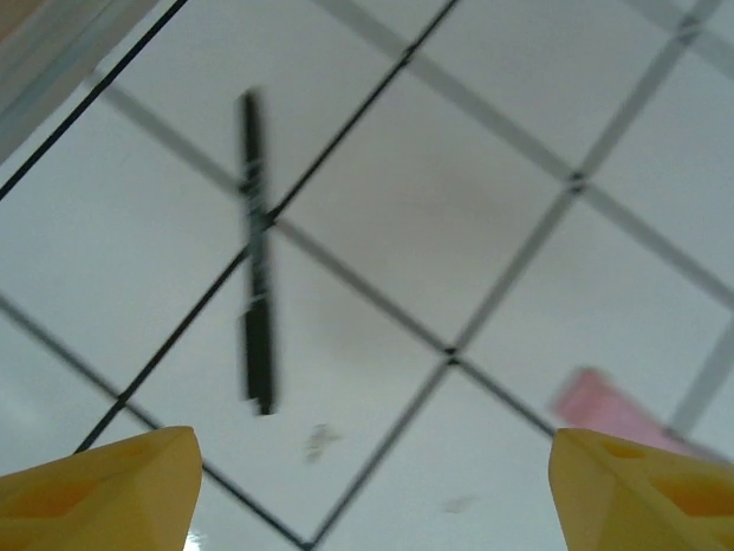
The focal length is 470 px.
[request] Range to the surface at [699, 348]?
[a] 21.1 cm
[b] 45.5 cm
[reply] a
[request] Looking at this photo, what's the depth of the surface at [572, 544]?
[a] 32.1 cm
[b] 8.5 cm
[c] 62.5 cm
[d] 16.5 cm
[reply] b
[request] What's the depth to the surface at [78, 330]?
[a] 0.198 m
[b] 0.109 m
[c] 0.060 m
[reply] a
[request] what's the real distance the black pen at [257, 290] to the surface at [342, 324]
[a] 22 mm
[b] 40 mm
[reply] b
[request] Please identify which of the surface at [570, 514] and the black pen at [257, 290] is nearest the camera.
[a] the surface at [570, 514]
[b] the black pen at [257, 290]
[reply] a
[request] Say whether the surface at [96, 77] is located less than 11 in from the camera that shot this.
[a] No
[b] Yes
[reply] b
